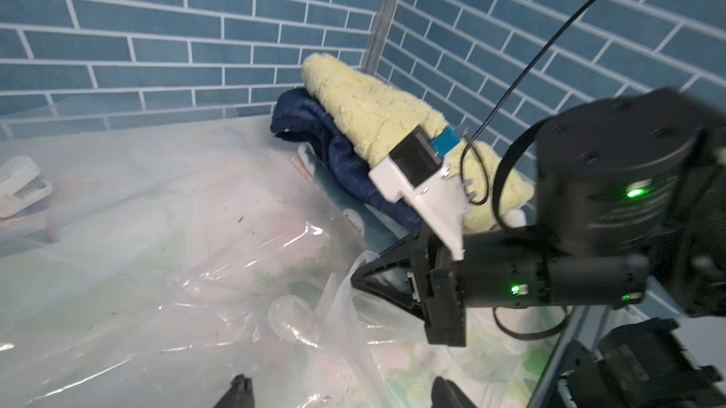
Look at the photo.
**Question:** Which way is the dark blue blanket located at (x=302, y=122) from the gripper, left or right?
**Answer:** left

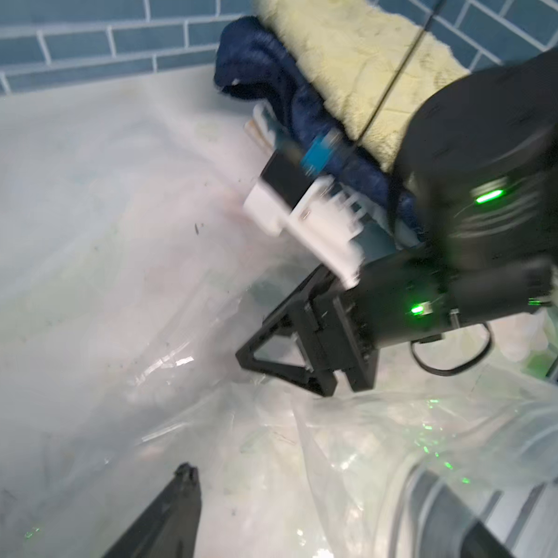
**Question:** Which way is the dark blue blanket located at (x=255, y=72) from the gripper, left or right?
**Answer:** left

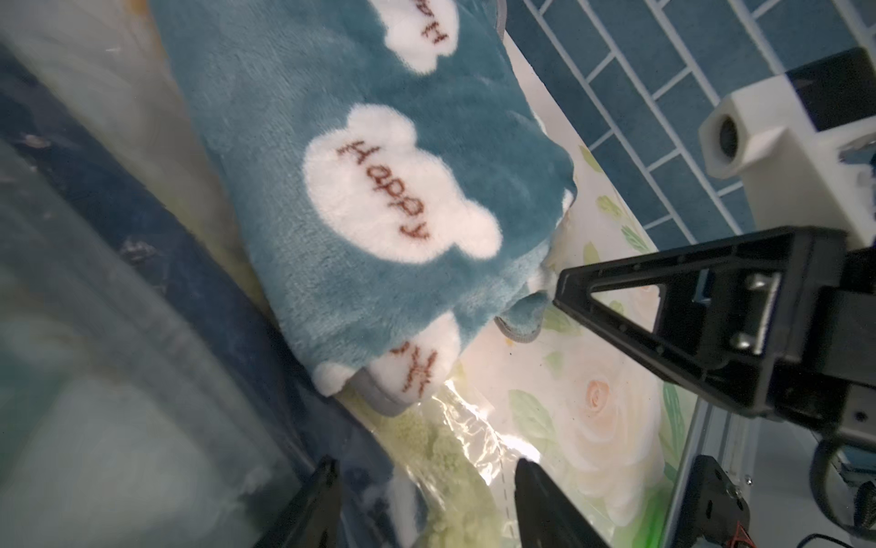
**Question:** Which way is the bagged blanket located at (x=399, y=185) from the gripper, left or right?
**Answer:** left

